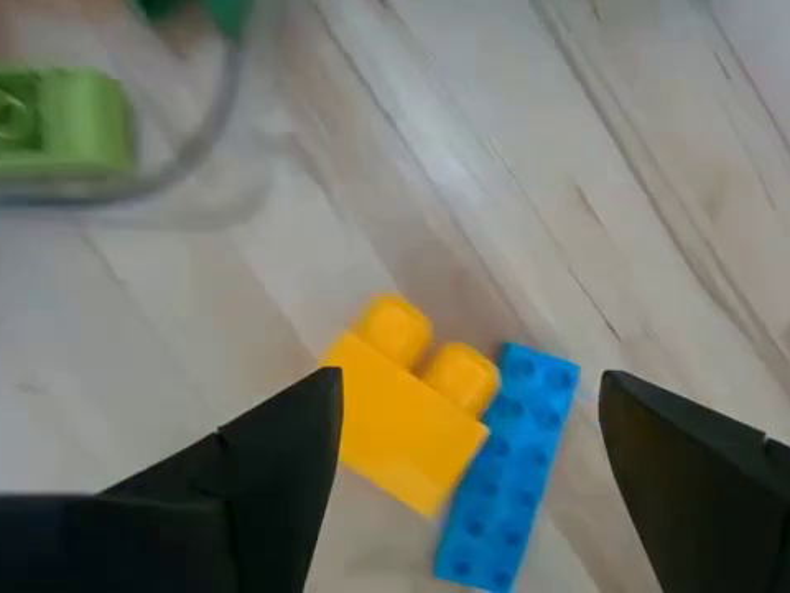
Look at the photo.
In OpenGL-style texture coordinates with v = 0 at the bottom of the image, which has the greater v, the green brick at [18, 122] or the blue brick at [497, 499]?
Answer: The green brick.
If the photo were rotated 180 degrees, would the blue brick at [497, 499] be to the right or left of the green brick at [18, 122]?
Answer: Left.
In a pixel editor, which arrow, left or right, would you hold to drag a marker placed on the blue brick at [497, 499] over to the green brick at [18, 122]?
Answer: Left.
